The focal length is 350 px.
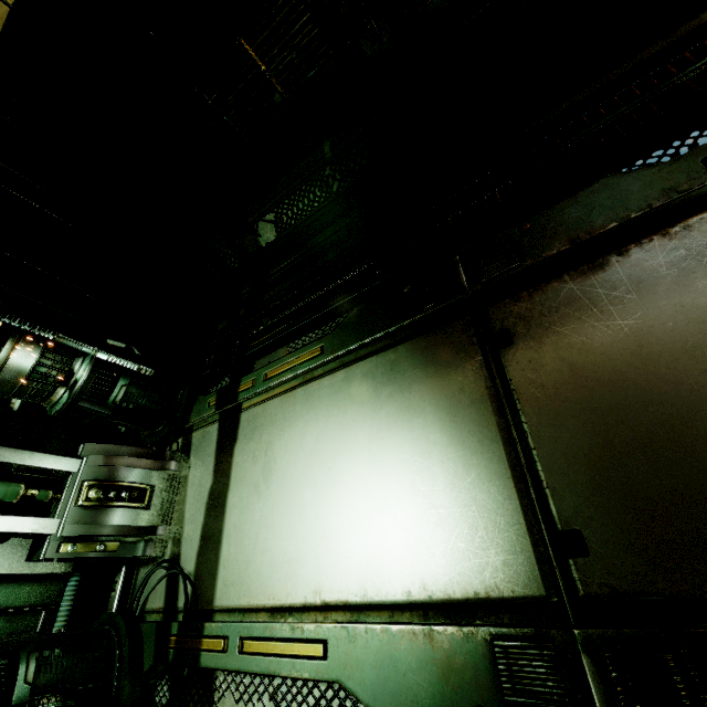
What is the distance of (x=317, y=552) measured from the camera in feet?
6.49

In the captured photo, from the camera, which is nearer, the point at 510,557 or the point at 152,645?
the point at 510,557

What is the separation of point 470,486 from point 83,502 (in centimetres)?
273

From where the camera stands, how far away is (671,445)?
1.28 metres

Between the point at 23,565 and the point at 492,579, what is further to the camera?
the point at 23,565

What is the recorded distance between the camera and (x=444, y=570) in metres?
1.56

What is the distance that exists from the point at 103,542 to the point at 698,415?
11.6 ft

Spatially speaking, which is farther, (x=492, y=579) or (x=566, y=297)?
(x=566, y=297)

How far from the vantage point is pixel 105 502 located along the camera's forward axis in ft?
8.63

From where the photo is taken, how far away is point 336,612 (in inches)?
69.9

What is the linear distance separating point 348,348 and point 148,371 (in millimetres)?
1787

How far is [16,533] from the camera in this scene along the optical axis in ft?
7.93

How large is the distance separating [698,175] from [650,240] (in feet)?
1.05

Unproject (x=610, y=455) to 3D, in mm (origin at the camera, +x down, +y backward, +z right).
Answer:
(396, -1370, 995)

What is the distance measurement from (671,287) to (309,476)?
206cm

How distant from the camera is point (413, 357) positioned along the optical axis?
213cm

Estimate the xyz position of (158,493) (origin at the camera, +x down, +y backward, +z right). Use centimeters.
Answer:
(116, -293, -161)

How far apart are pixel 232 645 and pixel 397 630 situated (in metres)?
1.11

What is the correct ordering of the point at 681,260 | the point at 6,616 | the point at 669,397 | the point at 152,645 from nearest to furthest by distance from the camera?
the point at 669,397 < the point at 681,260 < the point at 152,645 < the point at 6,616

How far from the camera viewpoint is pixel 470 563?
1.51 metres

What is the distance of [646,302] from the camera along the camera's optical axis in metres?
1.51

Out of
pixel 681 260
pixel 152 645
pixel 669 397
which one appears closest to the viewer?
pixel 669 397

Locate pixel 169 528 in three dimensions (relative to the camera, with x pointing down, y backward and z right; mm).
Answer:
(1380, -2787, -1450)
